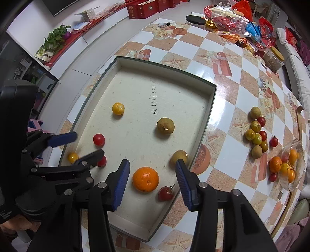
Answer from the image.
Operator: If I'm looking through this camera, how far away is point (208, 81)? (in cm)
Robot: 18.0 centimeters
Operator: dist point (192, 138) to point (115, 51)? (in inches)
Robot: 51.0 inches
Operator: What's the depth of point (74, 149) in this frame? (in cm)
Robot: 20.9 centimeters
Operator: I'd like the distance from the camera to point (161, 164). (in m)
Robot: 0.191 meters
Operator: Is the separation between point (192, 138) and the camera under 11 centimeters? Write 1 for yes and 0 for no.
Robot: 0
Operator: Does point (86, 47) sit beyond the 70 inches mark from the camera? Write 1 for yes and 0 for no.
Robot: 0
